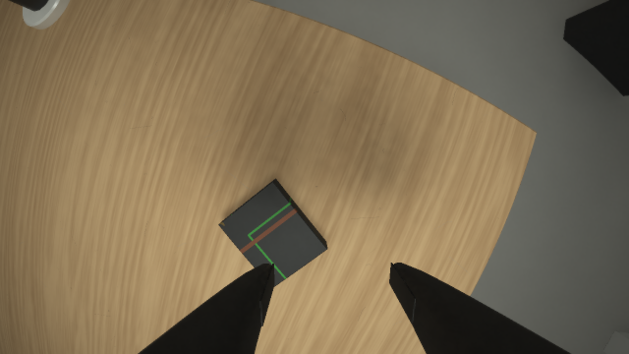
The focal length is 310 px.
(1) Determine whether the spot at column 291, row 154 is within 3 in of the end-effector fingertips. (yes/no)
Solution: No.
(2) Give the distance from the end effector fingertips to the box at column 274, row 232. (in inches) Round it.
Solution: 5 in.
(3) Determine the left-right offset of the spot at column 425, row 169 from the fingertips. (in inches) Round it.
Solution: Right: 4 in.
(4) How far should the end effector advance along its axis to be level with the spot at column 130, row 351, in inches? Round it.
Solution: 6 in.
(5) How far left or right should I steer the arm to line up with the spot at column 130, row 351, in inches? Round it.
Solution: Left: 10 in.
(6) What's the distance from my viewpoint to the spot at column 425, row 169, in inches? Round it.
Solution: 11 in.
